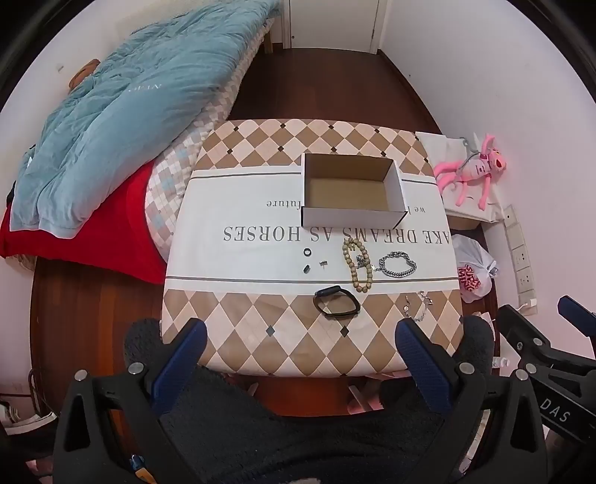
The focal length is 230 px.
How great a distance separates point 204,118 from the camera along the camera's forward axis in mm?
529

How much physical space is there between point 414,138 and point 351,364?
0.57 metres

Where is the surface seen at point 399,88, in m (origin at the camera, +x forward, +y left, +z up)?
(1.332, -0.795, 1.312)

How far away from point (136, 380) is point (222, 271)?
345mm

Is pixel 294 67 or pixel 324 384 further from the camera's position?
pixel 294 67

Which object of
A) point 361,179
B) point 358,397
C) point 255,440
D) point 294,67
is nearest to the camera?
point 255,440

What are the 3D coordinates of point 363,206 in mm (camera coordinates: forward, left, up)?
(431, -124, 92)

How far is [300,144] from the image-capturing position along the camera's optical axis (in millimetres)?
490

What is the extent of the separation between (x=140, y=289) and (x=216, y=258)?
72.8 centimetres

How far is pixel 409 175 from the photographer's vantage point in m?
0.47

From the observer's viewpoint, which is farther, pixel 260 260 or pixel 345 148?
pixel 345 148

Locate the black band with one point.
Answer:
(336, 302)

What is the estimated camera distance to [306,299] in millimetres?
374

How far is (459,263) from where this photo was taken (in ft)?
2.36

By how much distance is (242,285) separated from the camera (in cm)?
38.2

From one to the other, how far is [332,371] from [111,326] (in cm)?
104.6

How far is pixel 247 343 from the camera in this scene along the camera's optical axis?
1.145 ft

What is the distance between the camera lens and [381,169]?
41.9 centimetres
